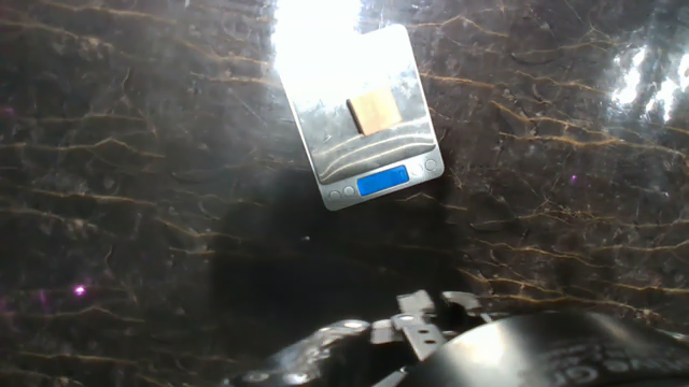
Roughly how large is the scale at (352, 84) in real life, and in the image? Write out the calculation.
Real size ≈ 12.9 cm
Edge pixels: (339, 41), (388, 193)
Size in the image = √((388 - 339)² + (193 - 41)²) = 160 px
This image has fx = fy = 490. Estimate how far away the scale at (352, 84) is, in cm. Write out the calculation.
Distance from the camera = focal length × real size / size in the image = 490 × 12.9 / 160 = 39.5 cm
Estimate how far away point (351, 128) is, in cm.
39.6
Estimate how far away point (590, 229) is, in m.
0.439
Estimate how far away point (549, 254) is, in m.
0.440
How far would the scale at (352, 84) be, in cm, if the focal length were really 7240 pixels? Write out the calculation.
Distance from the camera = focal length × real size / size in the image = 7240 × 12.9 / 160 = 583.7 cm
